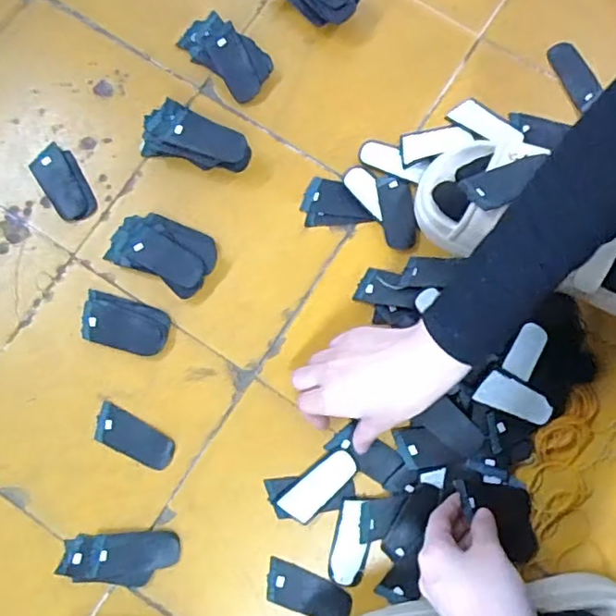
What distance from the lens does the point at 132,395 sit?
0.491m

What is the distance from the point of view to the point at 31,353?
0.495 m

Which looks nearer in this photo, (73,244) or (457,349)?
(457,349)

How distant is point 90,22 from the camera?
21.93 inches

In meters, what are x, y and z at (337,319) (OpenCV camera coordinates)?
(0.026, 0.010, 0.506)

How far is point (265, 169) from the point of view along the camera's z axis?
1.736 feet

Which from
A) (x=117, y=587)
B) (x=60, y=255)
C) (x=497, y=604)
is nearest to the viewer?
(x=497, y=604)

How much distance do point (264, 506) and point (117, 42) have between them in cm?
46.0

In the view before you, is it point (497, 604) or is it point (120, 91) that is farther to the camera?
point (120, 91)

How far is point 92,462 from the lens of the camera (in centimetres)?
48.2

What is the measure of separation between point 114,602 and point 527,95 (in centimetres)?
58.4

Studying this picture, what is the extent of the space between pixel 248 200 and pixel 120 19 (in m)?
0.223

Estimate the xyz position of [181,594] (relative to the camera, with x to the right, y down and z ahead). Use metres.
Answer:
(-0.104, 0.235, 0.465)

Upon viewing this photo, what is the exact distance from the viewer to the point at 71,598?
0.459 metres

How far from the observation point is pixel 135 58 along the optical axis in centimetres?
54.9

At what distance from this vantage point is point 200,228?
1.706 ft

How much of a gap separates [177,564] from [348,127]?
41.8 cm

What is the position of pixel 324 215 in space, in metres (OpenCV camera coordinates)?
(0.015, -0.085, 0.521)

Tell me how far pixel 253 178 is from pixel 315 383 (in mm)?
205

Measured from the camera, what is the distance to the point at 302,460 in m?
0.487

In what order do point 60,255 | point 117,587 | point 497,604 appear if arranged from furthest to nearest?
point 60,255 → point 117,587 → point 497,604

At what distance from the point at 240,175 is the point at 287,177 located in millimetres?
43

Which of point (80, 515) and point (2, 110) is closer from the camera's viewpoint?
point (80, 515)
